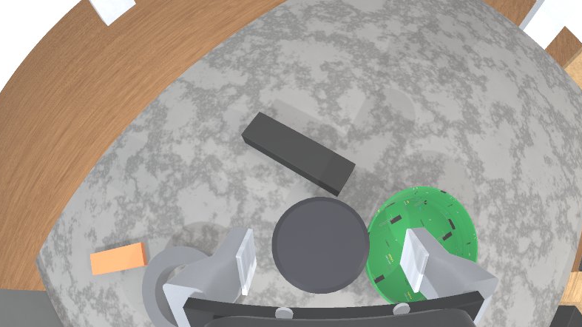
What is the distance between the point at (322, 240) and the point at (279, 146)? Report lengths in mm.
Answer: about 156 millimetres
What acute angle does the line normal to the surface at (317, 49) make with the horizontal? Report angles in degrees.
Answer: about 90 degrees
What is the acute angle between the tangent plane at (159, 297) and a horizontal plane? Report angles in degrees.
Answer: about 89 degrees
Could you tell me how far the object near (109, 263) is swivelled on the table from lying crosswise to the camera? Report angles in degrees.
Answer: about 15 degrees
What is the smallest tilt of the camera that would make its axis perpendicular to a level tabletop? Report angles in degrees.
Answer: about 22 degrees
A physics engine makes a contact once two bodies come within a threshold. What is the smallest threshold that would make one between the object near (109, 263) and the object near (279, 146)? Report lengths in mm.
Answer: about 190 millimetres
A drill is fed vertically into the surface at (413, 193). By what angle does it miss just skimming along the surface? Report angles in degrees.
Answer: about 6 degrees
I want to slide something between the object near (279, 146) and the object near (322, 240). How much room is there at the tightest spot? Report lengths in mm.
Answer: about 34 millimetres
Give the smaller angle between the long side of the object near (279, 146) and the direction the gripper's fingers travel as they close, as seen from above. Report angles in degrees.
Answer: about 31 degrees
